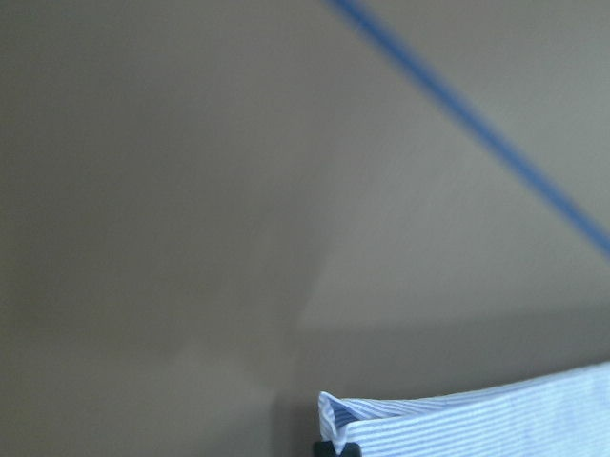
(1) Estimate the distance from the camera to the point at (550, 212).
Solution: around 24.7 centimeters
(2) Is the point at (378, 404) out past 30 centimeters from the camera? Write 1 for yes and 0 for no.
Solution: 0
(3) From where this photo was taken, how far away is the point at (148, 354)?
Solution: around 18.2 centimeters
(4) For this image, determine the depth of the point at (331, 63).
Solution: around 21.9 centimeters
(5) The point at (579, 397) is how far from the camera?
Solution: around 23.5 centimeters
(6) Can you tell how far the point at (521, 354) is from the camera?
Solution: around 23.4 centimeters
